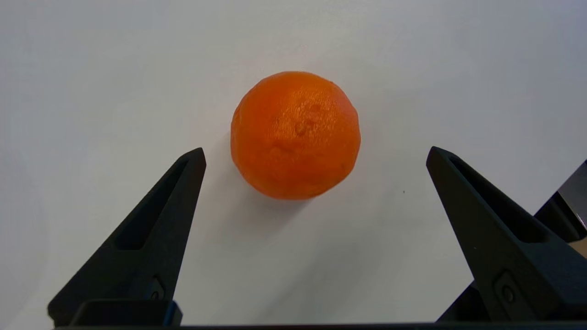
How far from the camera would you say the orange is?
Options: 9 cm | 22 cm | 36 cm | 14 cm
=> 14 cm
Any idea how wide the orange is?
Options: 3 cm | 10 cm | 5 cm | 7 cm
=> 7 cm
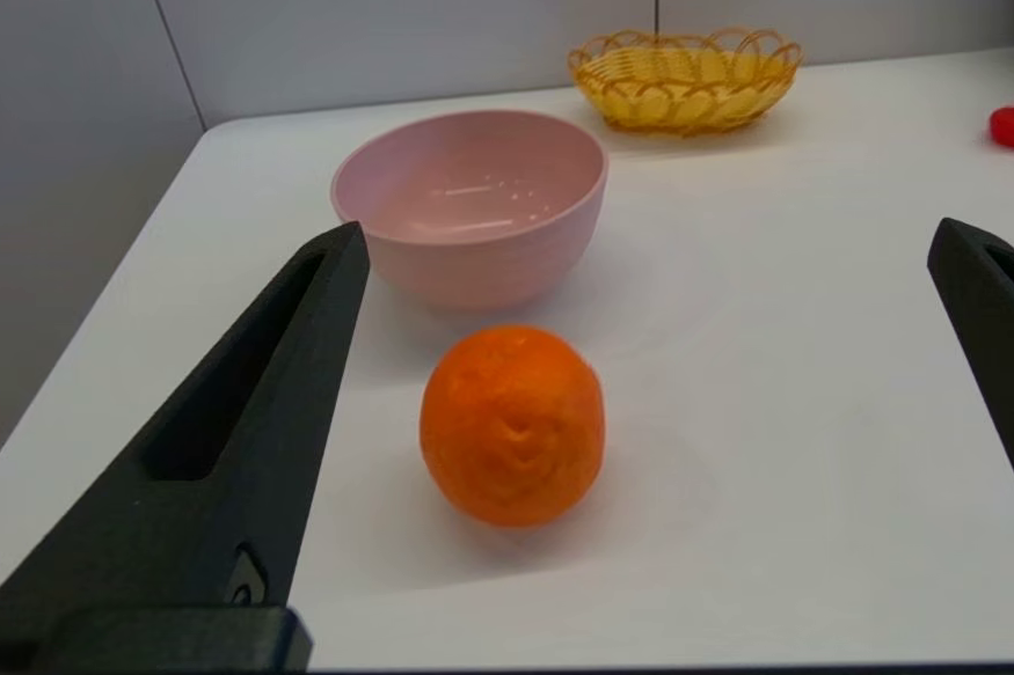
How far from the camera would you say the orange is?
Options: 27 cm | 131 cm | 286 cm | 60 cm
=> 27 cm
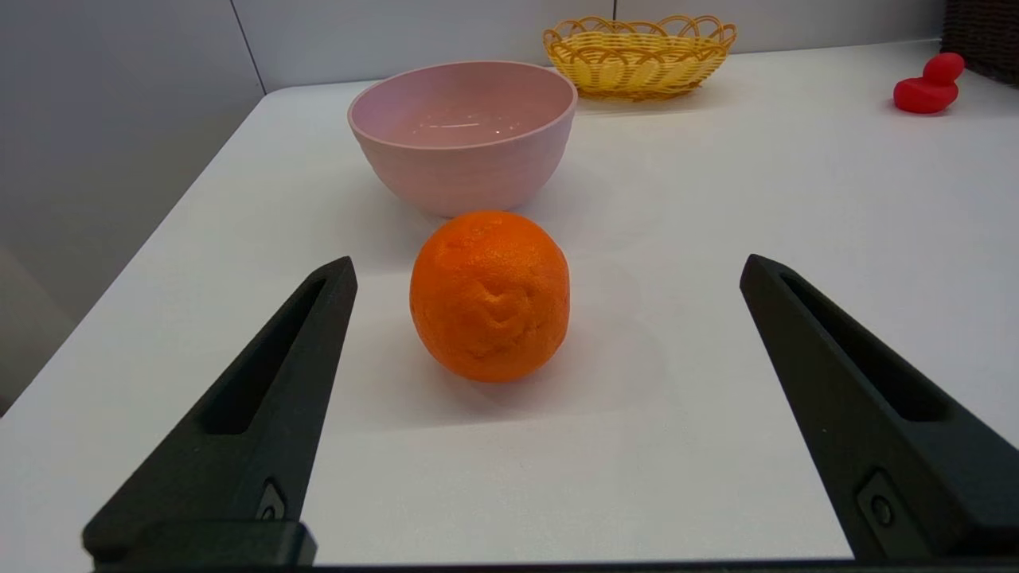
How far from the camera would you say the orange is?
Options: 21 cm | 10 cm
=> 21 cm
